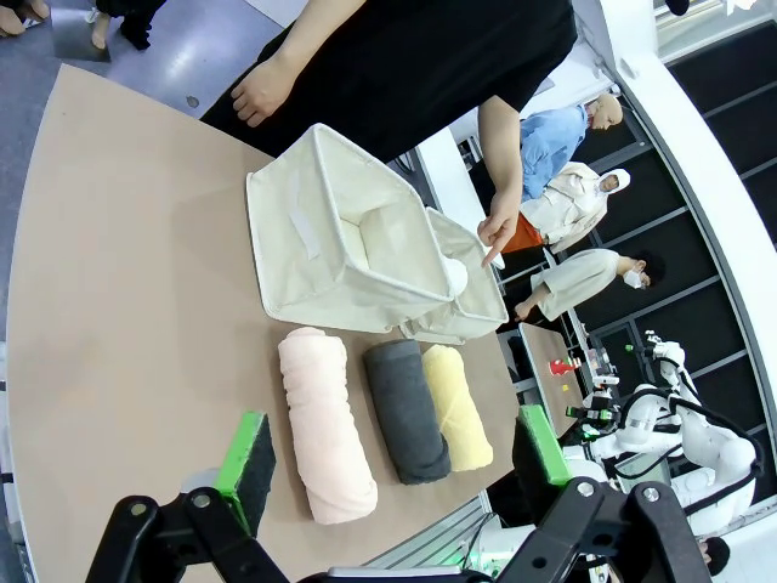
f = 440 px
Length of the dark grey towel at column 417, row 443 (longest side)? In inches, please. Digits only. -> 7.8
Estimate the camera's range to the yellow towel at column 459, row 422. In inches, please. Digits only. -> 27.8
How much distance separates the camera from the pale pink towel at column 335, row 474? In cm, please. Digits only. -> 41.4
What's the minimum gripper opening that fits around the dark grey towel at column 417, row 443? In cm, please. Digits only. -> 7.6
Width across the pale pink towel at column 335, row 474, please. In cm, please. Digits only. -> 6.5
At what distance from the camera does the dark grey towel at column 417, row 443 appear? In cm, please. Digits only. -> 56.6
